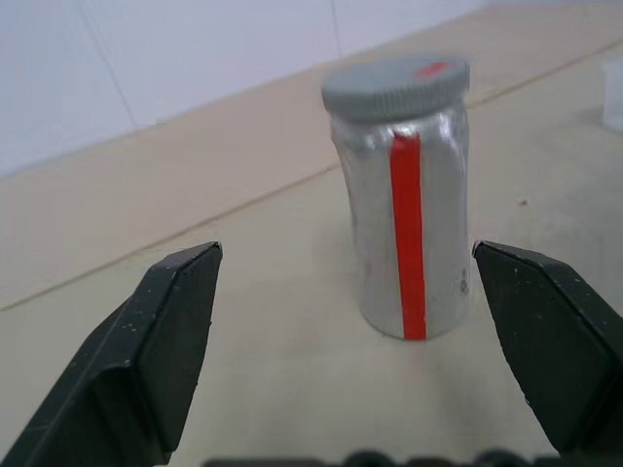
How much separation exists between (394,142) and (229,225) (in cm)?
18.6

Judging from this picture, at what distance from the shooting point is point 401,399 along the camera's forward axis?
0.148 m

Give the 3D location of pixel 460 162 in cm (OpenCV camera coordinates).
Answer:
(4.9, -2.3, 12.8)

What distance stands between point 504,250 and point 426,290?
6.2 cm

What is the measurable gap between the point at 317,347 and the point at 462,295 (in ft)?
0.222

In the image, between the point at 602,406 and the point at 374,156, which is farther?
the point at 374,156

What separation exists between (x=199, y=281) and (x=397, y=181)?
0.070 metres

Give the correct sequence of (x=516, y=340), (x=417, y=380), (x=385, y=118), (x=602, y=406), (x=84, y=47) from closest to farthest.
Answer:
(x=602, y=406) → (x=516, y=340) → (x=385, y=118) → (x=417, y=380) → (x=84, y=47)

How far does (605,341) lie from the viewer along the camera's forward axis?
6.0 cm

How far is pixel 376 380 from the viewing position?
0.514ft

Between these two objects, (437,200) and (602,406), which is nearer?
(602,406)

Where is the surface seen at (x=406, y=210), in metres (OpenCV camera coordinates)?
(0.031, -0.007, 0.128)

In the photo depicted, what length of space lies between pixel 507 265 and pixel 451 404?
0.079 m

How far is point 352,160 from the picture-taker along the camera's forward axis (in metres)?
0.125

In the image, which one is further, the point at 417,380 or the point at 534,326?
the point at 417,380

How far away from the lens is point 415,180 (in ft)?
0.402

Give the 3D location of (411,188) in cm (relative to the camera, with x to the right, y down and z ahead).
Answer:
(3.2, -1.4, 12.4)

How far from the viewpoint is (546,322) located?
73 millimetres

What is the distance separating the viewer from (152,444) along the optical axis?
66 millimetres

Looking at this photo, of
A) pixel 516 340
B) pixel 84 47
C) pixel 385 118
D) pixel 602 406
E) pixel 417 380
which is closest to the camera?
pixel 602 406

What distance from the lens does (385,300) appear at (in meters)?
0.159

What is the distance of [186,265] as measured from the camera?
0.079 meters

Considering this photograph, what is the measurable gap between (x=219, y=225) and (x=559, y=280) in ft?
0.789
